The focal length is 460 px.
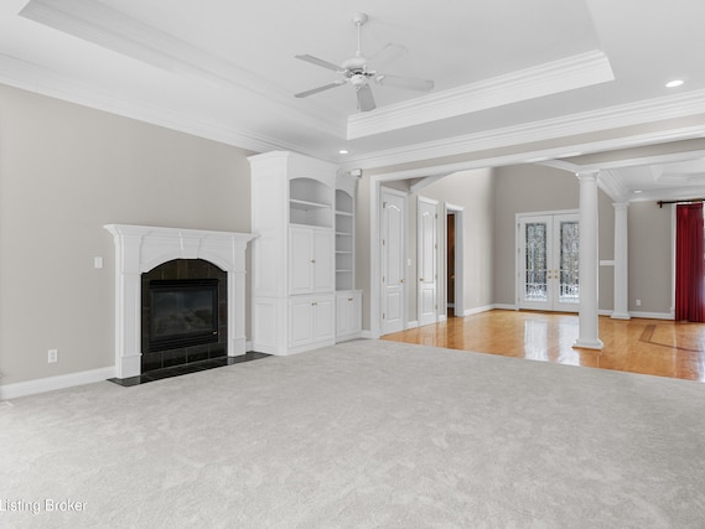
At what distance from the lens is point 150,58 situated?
3.73 metres

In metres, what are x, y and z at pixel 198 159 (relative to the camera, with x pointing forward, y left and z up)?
(5.15, 1.72, 1.18)

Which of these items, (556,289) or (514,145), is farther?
(556,289)

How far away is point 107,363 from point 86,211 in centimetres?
144

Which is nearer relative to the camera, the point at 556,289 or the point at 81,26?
the point at 81,26

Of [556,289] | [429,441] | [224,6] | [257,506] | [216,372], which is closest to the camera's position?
[257,506]

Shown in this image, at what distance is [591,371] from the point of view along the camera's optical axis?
187 inches

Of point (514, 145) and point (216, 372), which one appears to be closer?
point (216, 372)

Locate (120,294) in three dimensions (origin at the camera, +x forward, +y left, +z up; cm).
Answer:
(436, 220, -28)

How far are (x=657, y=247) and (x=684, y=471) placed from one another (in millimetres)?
8412

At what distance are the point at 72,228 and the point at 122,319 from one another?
0.93 m

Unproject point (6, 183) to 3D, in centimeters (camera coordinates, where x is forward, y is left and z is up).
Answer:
(367, 278, 65)

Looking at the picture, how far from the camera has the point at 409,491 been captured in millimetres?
2200

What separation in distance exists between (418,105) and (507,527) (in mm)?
4440

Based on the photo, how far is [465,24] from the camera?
3601mm

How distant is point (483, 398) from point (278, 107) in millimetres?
3536

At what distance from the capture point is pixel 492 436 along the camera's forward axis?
291 centimetres

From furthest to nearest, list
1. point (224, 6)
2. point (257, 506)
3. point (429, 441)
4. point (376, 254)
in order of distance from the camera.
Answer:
point (376, 254) → point (224, 6) → point (429, 441) → point (257, 506)

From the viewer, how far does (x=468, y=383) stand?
4.22 meters

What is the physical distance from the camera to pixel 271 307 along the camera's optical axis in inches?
222

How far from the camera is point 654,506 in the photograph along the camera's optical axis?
2.08m

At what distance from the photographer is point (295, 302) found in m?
5.62

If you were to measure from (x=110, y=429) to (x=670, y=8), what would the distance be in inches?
177
